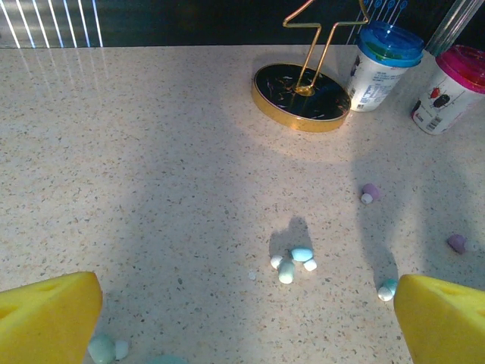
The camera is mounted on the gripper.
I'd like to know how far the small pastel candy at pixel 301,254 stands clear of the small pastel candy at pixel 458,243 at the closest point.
0.176 m

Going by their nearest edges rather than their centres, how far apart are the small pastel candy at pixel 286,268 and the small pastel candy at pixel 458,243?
0.197 m

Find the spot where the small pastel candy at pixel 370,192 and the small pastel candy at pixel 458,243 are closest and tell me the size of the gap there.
0.086 m

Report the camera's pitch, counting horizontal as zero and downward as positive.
49 degrees

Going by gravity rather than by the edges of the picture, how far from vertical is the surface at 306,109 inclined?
89 degrees

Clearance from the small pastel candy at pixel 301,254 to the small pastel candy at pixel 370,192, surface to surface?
0.110 m

